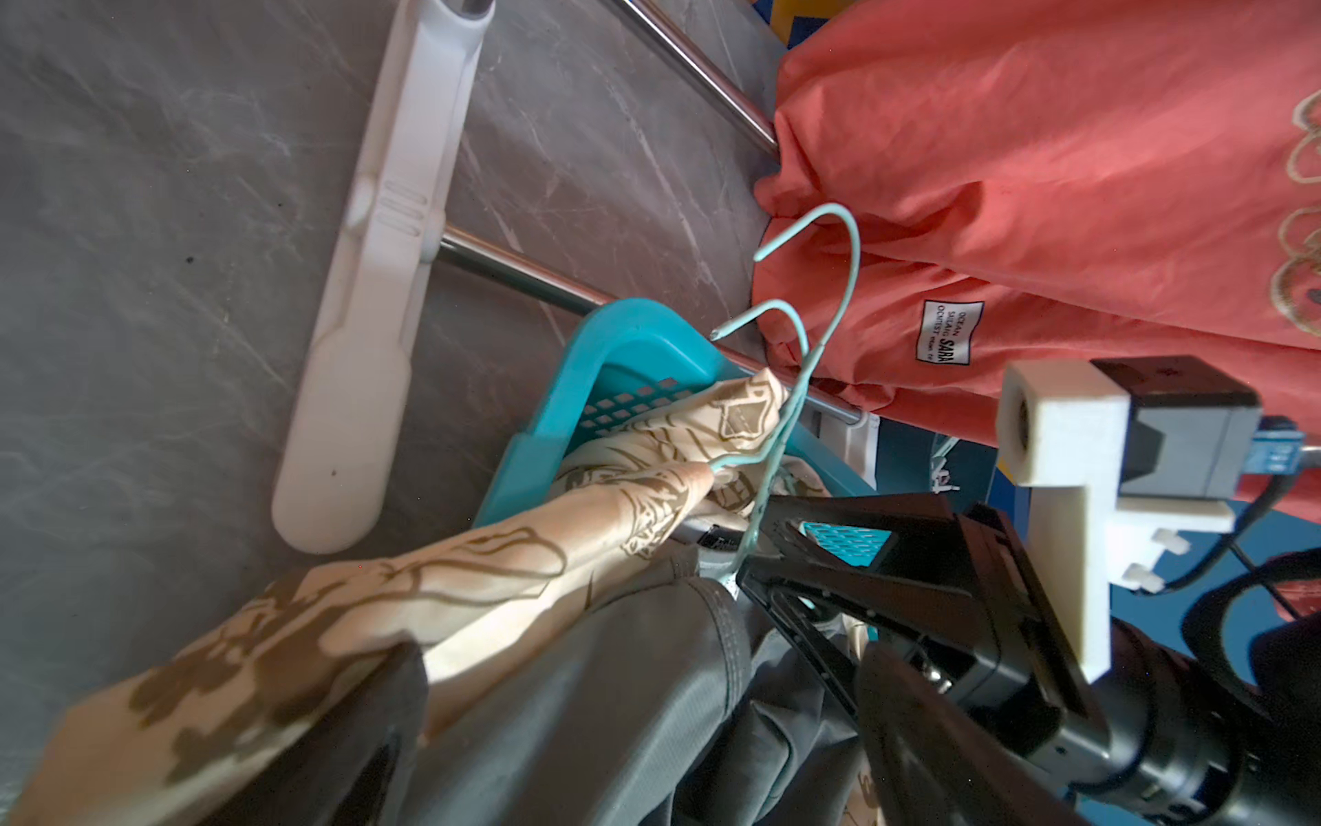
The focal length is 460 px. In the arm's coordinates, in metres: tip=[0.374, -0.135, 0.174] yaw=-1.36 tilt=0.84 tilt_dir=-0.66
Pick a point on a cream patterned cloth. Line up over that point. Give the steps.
Cream patterned cloth: pixel (162, 744)
Where the gripper would land: (556, 610)
Error right in the picture: about -0.073 m
Error up in the picture: about 0.004 m
Picture right, in the arm's axes = (cos(yaw), sin(yaw)) = (cos(-1.36), sin(-1.36)) = (0.209, -0.978)
Picture up, in the arm's axes = (-sin(yaw), cos(yaw)) = (0.978, 0.209)
Move = error right * picture right + error up * picture up = -0.073 * (0.209, -0.978) + 0.004 * (0.978, 0.209) = (-0.011, 0.072) m
Goal = tip + move = (0.374, -0.135) + (-0.011, 0.072) = (0.363, -0.063) m
Length of the move = sqrt((-0.011)^2 + 0.072^2) = 0.073 m
Already lined up (within 0.02 m)? 0.073 >= 0.02, so no
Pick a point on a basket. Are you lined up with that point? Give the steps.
Basket: pixel (640, 359)
Where the gripper would land: (556, 610)
Error right in the picture: about 0.051 m
Error up in the picture: about 0.070 m
Picture right, in the arm's axes = (cos(yaw), sin(yaw)) = (cos(-1.36), sin(-1.36)) = (0.209, -0.978)
Picture up, in the arm's axes = (-sin(yaw), cos(yaw)) = (0.978, 0.209)
Move = error right * picture right + error up * picture up = 0.051 * (0.209, -0.978) + 0.070 * (0.978, 0.209) = (0.079, -0.035) m
Goal = tip + move = (0.374, -0.135) + (0.079, -0.035) = (0.453, -0.170) m
Length of the move = sqrt(0.079^2 + (-0.035)^2) = 0.086 m
Lined up (within 0.02 m)? 0.086 >= 0.02, so no
